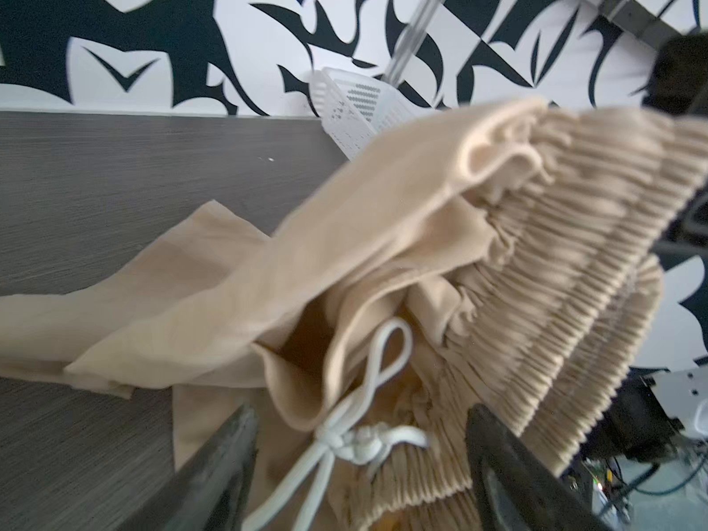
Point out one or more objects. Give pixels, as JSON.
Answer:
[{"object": "white drawstring", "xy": [383, 350]}]

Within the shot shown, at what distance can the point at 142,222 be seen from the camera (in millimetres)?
342

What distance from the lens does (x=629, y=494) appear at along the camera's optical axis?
468 millimetres

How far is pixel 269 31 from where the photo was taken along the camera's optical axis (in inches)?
19.90

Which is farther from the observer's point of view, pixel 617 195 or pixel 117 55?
pixel 117 55

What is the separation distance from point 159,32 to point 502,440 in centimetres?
57.1

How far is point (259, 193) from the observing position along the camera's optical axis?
18.11 inches

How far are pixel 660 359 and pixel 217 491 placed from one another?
0.913 metres

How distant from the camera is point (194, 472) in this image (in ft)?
0.222

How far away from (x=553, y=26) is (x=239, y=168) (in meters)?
0.659

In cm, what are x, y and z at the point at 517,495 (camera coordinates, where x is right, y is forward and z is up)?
(3.7, 6.7, -4.8)

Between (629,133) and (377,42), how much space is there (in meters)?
0.772

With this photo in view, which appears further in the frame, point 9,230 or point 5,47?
point 5,47

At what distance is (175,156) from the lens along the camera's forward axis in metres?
0.419

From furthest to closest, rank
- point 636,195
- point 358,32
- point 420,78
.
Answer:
point 420,78
point 358,32
point 636,195

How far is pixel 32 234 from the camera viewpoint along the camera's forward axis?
282 mm

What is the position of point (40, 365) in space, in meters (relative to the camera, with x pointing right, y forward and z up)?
(-0.239, 0.233, -0.071)

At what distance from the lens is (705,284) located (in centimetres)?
55.7
